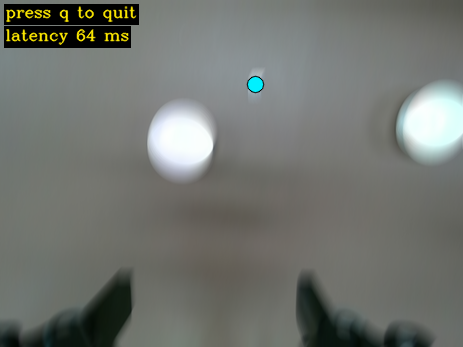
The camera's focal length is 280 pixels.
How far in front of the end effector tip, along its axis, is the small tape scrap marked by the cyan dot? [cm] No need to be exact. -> 38 centimetres
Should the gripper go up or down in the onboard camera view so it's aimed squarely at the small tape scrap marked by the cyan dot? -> Up
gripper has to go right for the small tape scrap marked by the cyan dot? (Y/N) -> Y
